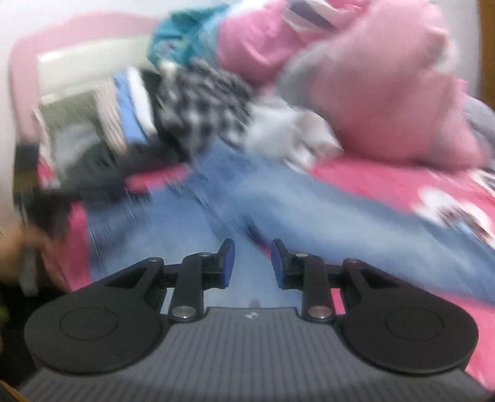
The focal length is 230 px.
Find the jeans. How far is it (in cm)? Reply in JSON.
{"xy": [251, 200], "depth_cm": 35.9}
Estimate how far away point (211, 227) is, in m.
0.305
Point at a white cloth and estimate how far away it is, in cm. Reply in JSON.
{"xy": [294, 136], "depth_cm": 45.4}
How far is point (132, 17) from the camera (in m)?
0.792
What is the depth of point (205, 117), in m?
0.498
